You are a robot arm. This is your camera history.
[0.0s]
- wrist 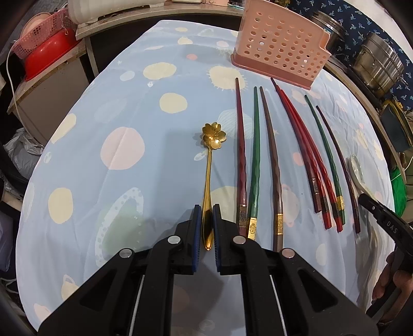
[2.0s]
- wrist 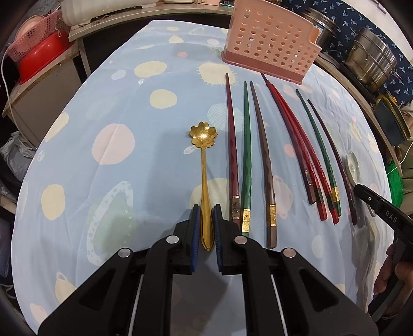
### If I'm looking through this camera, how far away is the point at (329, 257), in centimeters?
Around 12.0 cm.

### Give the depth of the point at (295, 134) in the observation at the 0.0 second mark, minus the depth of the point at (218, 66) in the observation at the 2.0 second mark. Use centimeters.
-4.2 cm.

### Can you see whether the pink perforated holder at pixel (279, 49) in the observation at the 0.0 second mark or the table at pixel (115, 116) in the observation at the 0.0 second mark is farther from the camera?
The pink perforated holder.

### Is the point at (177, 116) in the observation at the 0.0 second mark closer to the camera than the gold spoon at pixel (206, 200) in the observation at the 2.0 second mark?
No.

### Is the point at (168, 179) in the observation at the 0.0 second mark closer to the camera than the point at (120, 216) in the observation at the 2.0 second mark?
No.

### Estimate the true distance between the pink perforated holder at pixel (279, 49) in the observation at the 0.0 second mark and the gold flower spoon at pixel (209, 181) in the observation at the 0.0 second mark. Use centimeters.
Around 26.2 cm.

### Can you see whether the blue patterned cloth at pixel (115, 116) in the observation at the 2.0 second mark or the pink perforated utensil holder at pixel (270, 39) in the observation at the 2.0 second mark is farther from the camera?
The pink perforated utensil holder.

